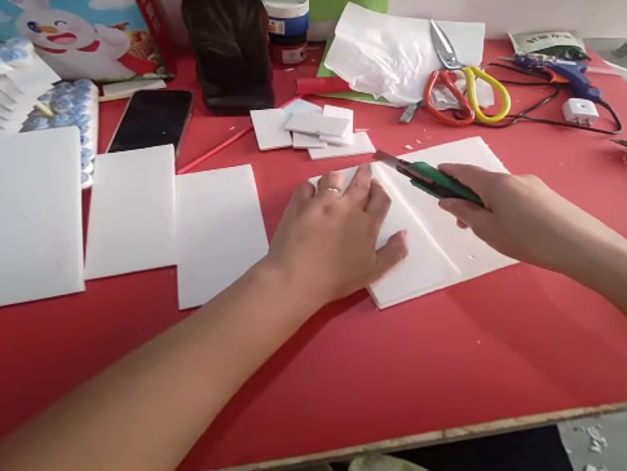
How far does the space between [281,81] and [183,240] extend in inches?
11.45

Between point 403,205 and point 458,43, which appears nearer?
point 403,205

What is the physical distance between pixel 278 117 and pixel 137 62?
18.6 centimetres

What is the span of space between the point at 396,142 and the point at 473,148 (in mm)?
88

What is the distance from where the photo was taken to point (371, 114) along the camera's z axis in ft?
1.487

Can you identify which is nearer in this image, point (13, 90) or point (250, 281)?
point (250, 281)

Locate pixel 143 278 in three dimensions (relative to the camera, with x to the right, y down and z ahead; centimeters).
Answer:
(-13.9, 4.3, 36.1)

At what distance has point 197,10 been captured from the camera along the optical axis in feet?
2.349

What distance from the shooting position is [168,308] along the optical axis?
348 mm

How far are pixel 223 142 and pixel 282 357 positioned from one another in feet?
0.894

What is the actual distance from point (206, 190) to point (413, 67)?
316mm

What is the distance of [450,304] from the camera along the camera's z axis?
35.1 centimetres

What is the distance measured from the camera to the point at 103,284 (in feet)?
1.190

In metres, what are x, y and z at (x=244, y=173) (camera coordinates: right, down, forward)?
(-0.071, -0.084, 0.409)

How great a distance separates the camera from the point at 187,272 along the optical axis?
0.361 metres

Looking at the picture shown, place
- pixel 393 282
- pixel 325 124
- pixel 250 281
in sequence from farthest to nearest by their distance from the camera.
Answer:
pixel 325 124 > pixel 393 282 > pixel 250 281

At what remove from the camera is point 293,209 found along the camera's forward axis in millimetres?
330

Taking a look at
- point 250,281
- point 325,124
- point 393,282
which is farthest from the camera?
point 325,124

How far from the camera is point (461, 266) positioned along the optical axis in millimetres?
361

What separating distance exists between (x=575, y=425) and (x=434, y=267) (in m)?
0.910

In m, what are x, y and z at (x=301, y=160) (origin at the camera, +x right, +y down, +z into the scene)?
(-0.014, -0.105, 0.420)

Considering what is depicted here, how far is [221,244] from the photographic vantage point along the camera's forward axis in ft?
1.219
